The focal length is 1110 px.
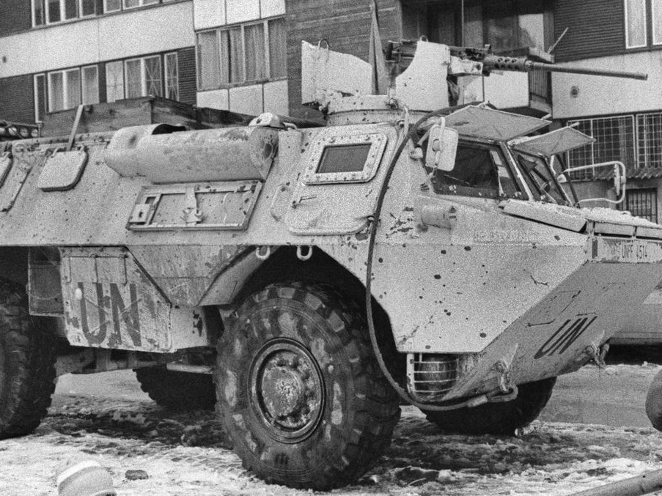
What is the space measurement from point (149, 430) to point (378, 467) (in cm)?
254

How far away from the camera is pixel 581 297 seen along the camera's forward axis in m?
6.16

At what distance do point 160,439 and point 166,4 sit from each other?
65.8 feet

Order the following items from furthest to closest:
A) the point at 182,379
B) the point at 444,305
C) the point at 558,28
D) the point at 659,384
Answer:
1. the point at 558,28
2. the point at 182,379
3. the point at 444,305
4. the point at 659,384

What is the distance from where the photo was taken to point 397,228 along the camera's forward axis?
5.99 m

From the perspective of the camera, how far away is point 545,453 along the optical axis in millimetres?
7282

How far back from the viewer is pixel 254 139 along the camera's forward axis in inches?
265

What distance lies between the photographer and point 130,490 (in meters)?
6.44

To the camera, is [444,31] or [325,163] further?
[444,31]

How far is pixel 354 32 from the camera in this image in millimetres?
22485

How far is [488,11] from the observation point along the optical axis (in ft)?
72.0

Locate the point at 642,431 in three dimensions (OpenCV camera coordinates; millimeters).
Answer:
(2361, 1394, 8156)

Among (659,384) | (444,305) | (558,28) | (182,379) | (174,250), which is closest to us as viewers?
(659,384)

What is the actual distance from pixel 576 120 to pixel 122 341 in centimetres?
1566

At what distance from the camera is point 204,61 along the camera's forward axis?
2563 cm

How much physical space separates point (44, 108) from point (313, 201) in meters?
24.3

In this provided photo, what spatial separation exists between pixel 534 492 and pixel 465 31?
1737 centimetres

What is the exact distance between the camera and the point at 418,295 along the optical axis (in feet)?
19.4

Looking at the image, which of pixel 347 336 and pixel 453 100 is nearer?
pixel 347 336

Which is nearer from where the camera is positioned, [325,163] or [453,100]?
[325,163]

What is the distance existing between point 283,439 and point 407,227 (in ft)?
4.80

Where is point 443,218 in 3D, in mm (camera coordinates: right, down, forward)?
(595, -153, 5802)

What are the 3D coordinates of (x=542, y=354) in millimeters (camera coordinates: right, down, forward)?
(1251, 631, 6430)
